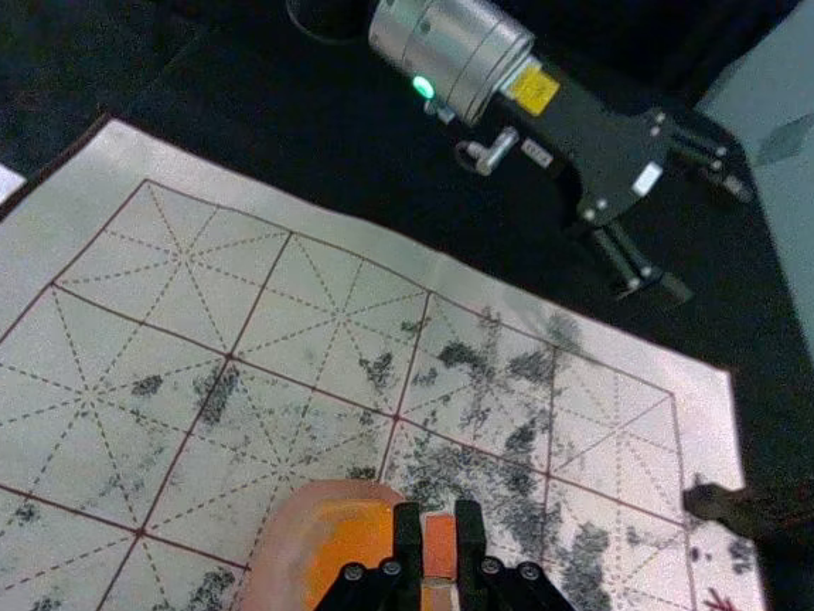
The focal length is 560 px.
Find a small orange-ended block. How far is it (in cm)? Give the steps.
Pixel: (439, 545)
Opposite edges: (439, 515), (439, 577)
Size in the image = 577 - 515 = 62 px
True size ~ 1.6 cm
Distance = focal length * true size / size in the image = 560 * 1.6 / 62 = 14.5 cm
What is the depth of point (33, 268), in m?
0.292
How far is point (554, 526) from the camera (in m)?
0.315
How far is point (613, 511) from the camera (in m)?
0.333
